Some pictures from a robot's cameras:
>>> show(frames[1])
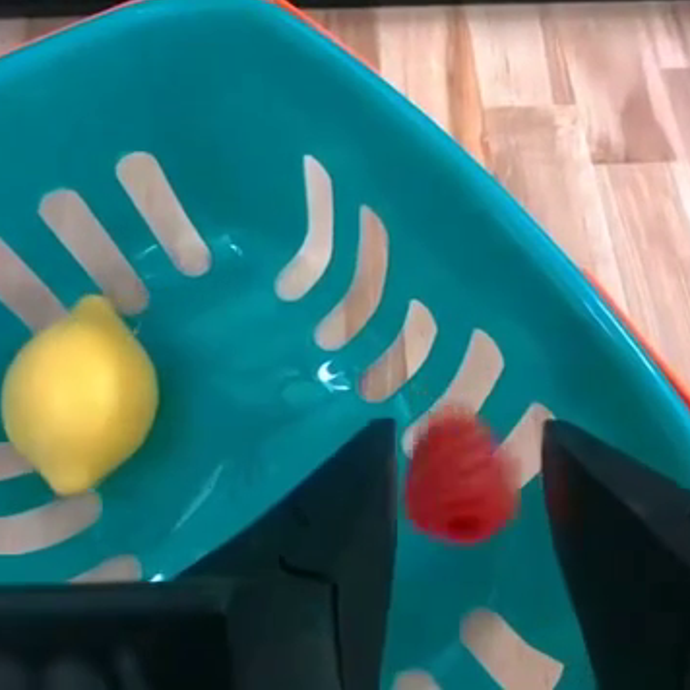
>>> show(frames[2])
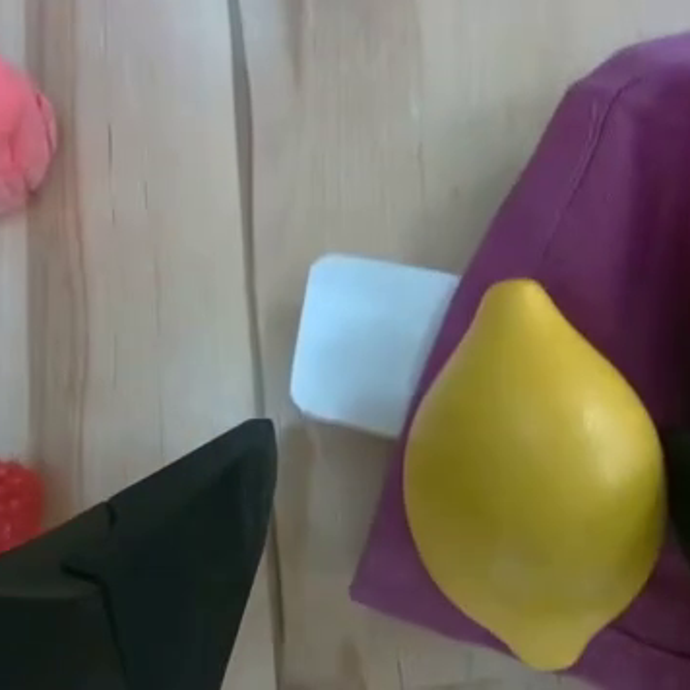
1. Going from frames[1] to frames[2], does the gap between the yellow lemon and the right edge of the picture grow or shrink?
Shrink
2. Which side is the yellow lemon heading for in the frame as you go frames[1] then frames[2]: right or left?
Right
